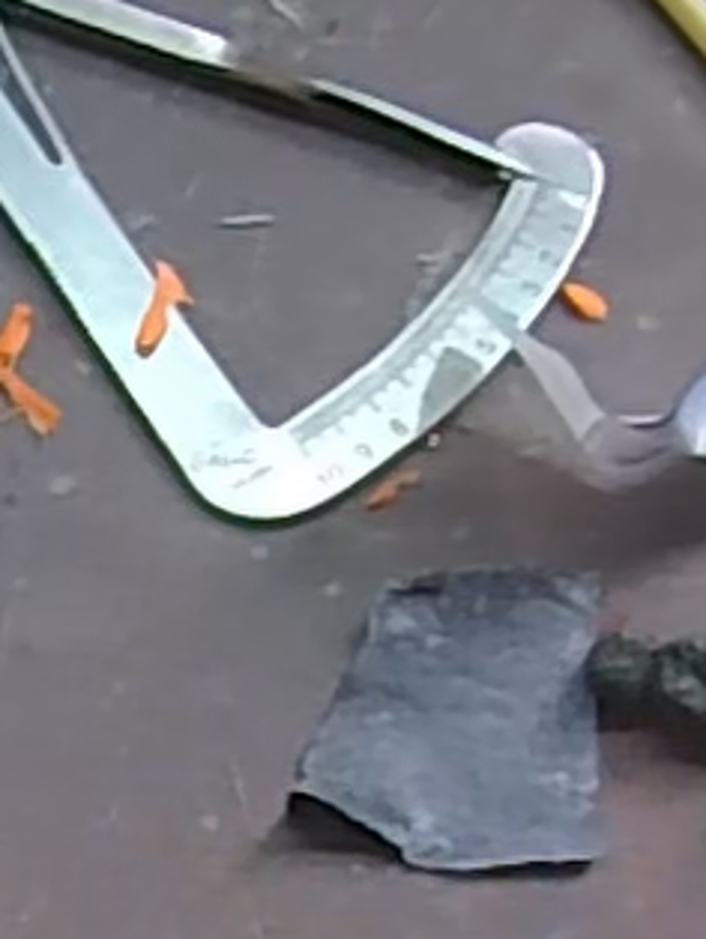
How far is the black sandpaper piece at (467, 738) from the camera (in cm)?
17.3
